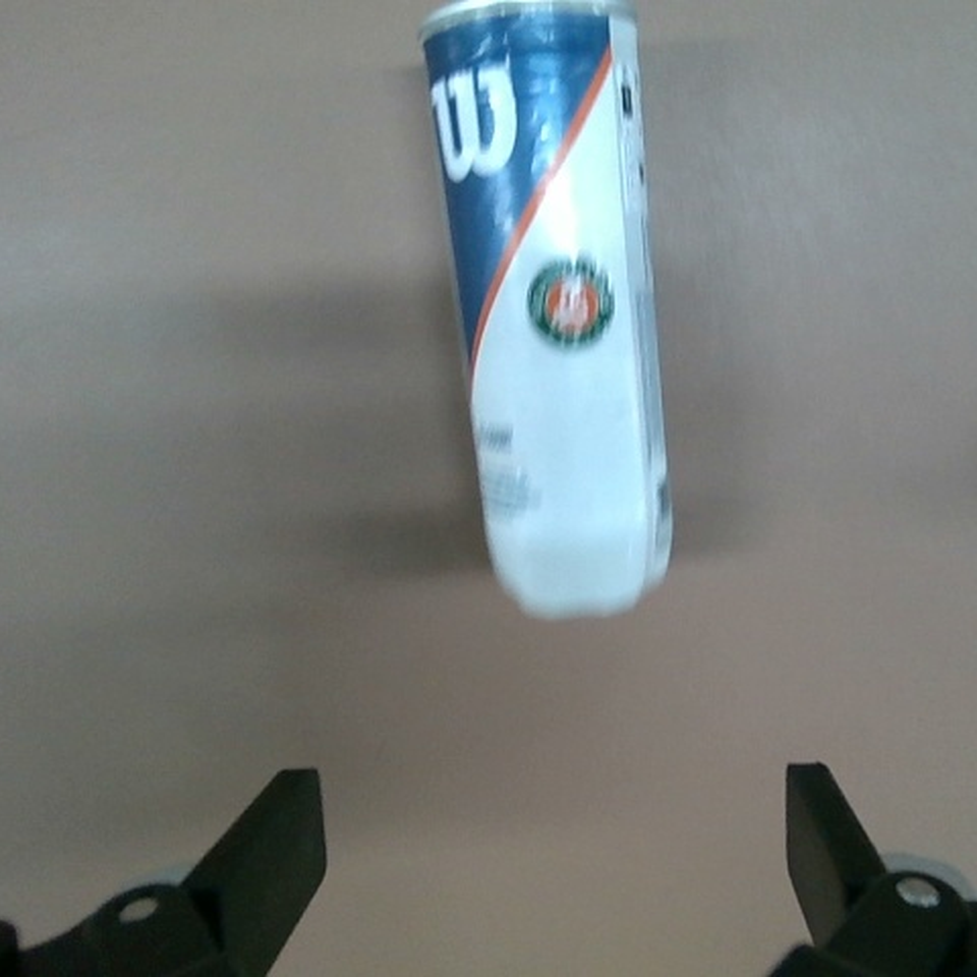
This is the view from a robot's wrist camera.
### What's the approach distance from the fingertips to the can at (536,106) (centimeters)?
approximately 11.5 cm

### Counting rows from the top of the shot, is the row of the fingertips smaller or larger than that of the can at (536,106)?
larger

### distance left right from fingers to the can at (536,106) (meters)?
0.011 m left

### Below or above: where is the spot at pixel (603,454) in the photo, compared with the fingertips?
above

